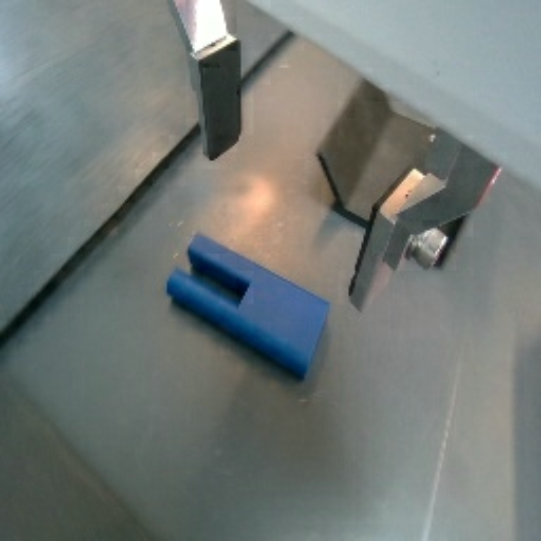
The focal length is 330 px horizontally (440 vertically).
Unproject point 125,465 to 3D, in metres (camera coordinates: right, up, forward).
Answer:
(-0.074, -0.078, 0.176)

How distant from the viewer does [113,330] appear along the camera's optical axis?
21.4 cm

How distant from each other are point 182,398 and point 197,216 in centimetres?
11.2

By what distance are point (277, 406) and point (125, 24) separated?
258 millimetres

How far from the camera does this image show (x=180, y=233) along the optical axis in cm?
25.4

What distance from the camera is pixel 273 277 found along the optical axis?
0.216 metres

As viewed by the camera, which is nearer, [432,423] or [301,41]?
[432,423]

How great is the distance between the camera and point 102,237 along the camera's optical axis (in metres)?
0.250

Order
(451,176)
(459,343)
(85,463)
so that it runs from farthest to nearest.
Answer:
(459,343), (85,463), (451,176)

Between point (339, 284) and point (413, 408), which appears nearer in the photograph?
point (413, 408)

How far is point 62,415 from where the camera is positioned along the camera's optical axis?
18.9 cm

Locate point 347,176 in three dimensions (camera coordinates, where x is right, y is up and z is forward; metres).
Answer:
(0.066, 0.057, 0.262)

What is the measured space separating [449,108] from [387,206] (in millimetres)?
40

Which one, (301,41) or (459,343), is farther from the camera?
(301,41)

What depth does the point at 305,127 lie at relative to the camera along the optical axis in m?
0.318

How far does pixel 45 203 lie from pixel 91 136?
5.1 cm

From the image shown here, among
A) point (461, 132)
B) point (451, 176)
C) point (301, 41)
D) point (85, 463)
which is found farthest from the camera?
point (301, 41)

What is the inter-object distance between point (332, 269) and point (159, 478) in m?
0.149

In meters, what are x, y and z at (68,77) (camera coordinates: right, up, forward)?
(-0.143, 0.108, 0.240)

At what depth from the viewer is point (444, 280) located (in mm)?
235

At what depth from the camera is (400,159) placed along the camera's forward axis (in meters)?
0.285

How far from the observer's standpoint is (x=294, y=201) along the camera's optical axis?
10.67 inches

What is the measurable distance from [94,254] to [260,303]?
0.132 m
